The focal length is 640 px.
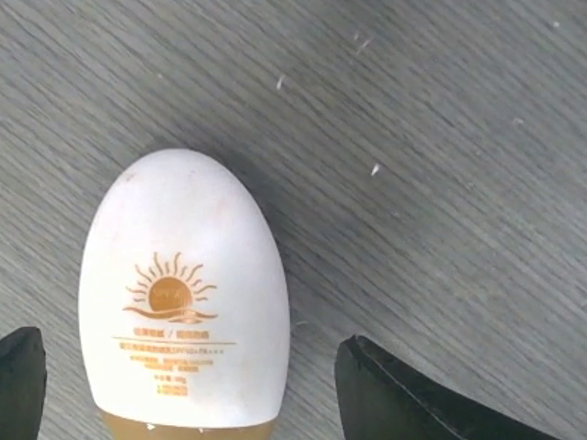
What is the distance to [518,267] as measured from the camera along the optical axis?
0.596 ft

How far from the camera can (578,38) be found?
0.167 metres

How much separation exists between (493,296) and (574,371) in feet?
0.105

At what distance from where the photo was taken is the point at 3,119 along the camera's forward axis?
0.181m

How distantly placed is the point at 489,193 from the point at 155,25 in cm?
9.9

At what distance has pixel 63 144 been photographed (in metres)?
0.182

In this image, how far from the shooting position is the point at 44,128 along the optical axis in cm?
18.1

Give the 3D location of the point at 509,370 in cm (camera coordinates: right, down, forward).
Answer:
(6.1, 4.3, 18.9)

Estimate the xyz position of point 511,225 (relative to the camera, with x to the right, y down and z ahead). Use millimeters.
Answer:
(57, 2, 179)

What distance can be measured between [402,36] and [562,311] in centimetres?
8.6

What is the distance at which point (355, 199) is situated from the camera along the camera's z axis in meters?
0.180

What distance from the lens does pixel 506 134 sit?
173 mm

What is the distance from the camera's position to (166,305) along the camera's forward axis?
15.3cm

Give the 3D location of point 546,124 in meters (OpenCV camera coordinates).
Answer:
(0.062, -0.023, 0.172)

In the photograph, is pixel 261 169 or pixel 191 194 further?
pixel 261 169

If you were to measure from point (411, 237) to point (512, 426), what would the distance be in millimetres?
92

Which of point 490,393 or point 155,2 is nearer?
point 155,2

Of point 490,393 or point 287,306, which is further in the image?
point 490,393

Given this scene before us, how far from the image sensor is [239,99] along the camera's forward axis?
0.576 ft

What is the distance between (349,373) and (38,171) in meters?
0.111

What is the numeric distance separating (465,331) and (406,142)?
0.187 ft
